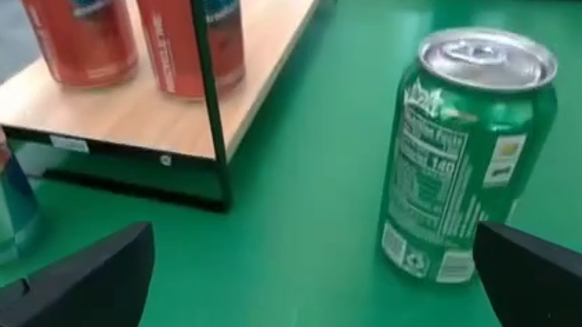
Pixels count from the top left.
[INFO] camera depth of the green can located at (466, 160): 18.6 centimeters.
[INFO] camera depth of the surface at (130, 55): 33.1 centimeters.
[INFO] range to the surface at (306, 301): 24.5 centimeters.
